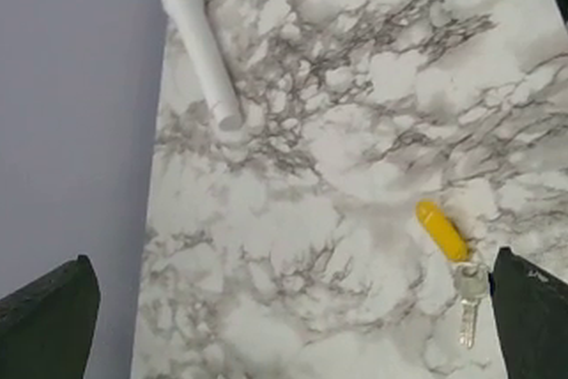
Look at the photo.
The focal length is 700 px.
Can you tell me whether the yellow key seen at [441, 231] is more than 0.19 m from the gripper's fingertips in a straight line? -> Yep
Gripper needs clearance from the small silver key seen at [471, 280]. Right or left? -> Left
